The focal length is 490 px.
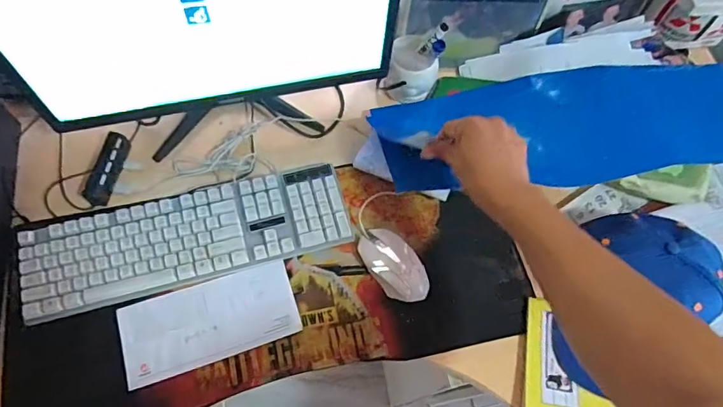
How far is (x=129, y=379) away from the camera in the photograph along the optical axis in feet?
1.984

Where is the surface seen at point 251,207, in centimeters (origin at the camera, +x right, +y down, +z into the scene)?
(-15.4, 0.6, 68.0)

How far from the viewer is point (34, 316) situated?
603mm

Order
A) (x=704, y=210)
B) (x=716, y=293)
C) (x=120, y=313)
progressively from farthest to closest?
(x=704, y=210) > (x=120, y=313) > (x=716, y=293)

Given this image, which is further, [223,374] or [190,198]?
[190,198]

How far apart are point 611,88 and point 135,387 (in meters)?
0.959

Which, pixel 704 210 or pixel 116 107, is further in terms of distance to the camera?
pixel 704 210

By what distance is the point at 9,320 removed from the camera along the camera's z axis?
61.0cm

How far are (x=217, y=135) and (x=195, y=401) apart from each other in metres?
0.387

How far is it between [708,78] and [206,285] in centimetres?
90.4

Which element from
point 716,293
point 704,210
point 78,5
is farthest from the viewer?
point 704,210

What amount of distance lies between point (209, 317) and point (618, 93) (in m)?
0.846

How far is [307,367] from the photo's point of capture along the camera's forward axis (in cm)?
63.5

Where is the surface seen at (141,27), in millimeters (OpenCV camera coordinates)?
(-251, -201, 554)

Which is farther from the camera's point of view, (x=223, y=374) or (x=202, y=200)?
(x=202, y=200)

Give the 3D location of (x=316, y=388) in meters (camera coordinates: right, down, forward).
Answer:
(-0.121, 0.502, 1.314)

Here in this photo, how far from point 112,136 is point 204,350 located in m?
0.344

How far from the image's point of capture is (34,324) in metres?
0.601

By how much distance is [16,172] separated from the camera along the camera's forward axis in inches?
27.31

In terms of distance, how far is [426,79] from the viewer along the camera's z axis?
2.456 ft

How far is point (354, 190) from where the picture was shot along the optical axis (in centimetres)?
72.8

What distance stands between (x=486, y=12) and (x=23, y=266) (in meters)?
0.737

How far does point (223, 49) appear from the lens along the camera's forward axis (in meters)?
0.606
